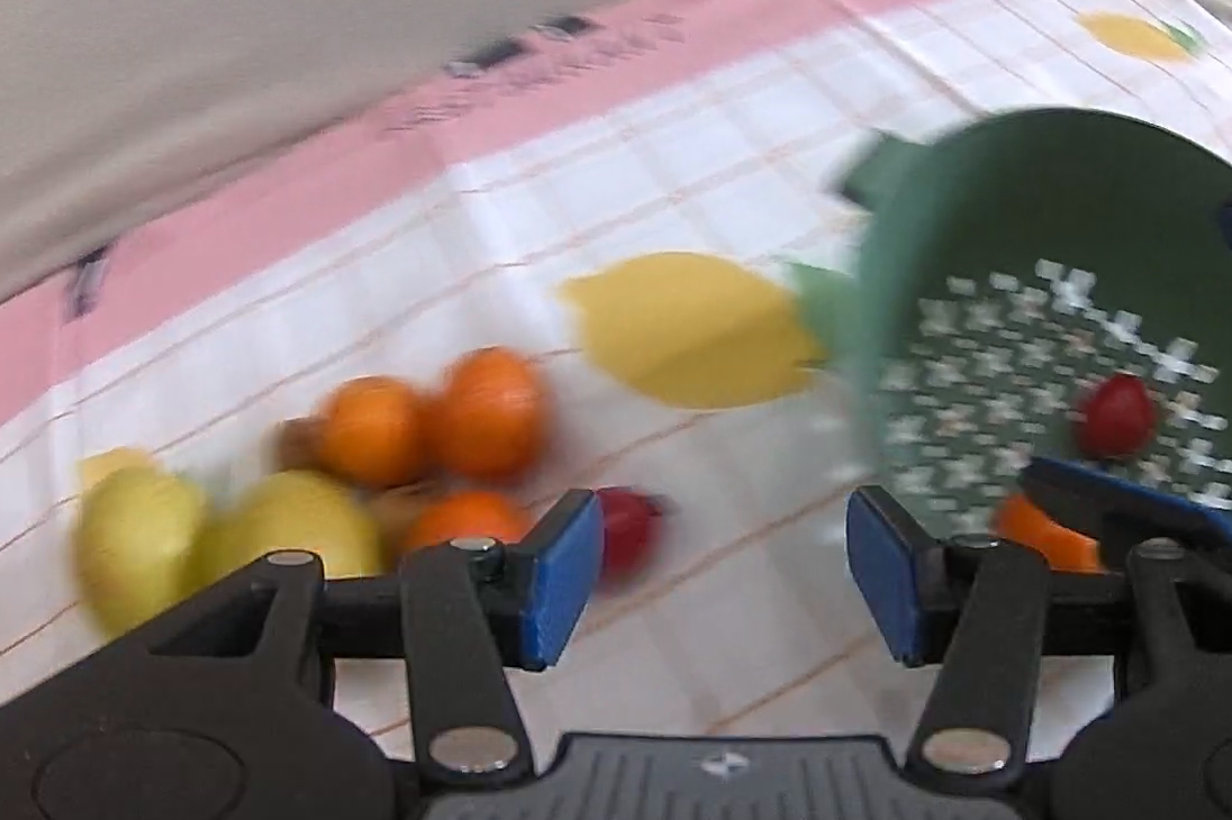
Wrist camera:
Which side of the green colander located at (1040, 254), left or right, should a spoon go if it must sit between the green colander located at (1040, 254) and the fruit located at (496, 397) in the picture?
left

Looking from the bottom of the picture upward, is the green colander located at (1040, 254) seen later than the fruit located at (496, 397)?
yes

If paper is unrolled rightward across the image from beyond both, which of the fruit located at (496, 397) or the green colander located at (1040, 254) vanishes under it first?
the fruit

